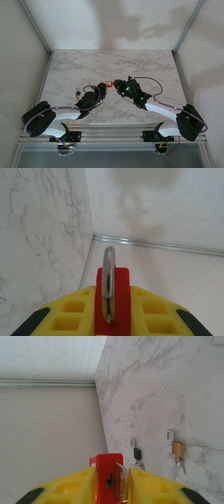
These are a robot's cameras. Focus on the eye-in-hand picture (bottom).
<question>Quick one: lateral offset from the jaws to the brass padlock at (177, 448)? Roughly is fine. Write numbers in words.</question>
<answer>Right: five inches</answer>
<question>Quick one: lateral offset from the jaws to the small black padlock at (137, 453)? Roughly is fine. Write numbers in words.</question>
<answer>Right: three inches</answer>
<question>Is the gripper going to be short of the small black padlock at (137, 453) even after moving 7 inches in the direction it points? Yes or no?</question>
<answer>Yes</answer>
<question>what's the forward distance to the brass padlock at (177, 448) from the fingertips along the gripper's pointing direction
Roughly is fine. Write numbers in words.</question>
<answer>Six inches</answer>
